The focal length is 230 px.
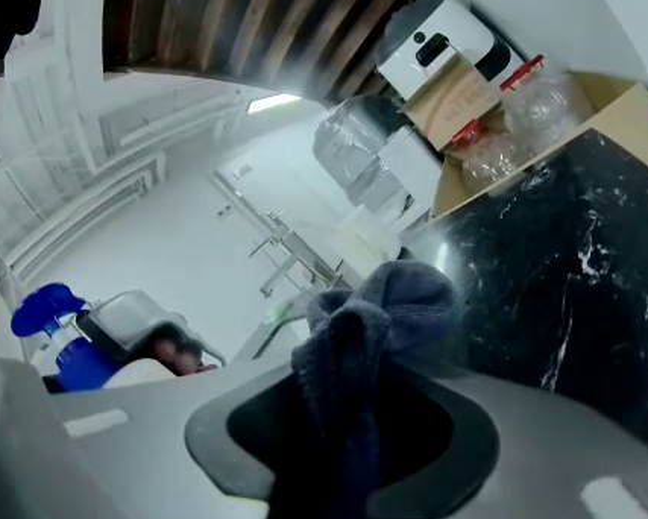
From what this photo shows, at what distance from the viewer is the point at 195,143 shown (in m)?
2.524

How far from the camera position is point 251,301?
2346mm

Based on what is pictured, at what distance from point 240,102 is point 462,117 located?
8.775ft

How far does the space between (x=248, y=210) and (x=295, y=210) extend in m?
0.608

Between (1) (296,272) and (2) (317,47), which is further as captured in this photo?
(1) (296,272)

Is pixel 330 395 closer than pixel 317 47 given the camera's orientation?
Yes

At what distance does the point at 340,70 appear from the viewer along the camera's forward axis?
164.7 centimetres

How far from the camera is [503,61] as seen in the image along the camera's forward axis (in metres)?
0.548

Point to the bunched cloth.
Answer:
(368, 319)

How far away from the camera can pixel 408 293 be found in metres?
0.097

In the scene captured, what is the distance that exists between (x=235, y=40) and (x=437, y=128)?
1.633m

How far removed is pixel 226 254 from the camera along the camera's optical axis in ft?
7.825

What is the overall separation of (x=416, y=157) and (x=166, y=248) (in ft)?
7.778

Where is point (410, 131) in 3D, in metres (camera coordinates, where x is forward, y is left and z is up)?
(0.761, -0.329, 0.495)

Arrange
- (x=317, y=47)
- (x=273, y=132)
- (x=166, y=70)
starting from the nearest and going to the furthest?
(x=166, y=70) < (x=317, y=47) < (x=273, y=132)

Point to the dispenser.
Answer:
(90, 368)

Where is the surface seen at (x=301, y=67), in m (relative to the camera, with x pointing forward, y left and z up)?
(1.584, 0.238, 1.634)

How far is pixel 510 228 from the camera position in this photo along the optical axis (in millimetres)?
164

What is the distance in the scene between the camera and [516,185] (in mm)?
189
